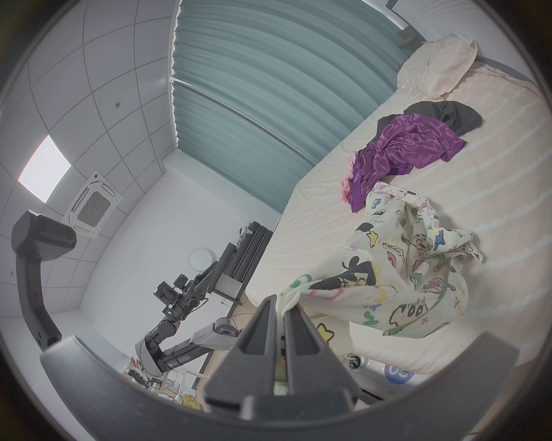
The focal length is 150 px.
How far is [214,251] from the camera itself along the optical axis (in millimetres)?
2910

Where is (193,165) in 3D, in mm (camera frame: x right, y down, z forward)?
(-1784, -1210, 2884)

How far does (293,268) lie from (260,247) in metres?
2.176

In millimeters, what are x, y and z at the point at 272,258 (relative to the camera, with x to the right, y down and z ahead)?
(-27, 295, 1153)

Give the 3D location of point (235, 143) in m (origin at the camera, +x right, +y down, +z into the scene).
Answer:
(-0.649, -1.247, 2.172)

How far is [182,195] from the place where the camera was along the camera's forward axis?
9.569ft

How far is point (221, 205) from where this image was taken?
120.72 inches

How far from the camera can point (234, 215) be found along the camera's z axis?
10.399 feet

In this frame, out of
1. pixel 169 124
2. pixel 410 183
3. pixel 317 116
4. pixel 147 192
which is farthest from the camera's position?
pixel 147 192

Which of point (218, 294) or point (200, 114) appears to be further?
point (218, 294)

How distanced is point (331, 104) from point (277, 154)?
1034 millimetres

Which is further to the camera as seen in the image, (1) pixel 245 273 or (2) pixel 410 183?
(1) pixel 245 273

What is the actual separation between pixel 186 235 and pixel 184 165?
1.513 metres

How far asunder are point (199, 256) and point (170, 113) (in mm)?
2807

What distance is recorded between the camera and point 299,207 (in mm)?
1271

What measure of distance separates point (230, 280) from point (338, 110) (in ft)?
9.944

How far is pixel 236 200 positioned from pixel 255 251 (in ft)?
3.694

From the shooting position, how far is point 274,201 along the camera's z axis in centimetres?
308.5

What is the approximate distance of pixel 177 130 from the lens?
7.690 feet

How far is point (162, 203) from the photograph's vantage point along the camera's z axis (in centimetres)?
271.8

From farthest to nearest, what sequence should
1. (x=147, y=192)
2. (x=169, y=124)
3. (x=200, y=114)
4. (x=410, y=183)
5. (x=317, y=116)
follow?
(x=147, y=192) → (x=169, y=124) → (x=200, y=114) → (x=317, y=116) → (x=410, y=183)

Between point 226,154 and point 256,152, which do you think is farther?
point 226,154

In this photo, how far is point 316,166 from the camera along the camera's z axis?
1.524m
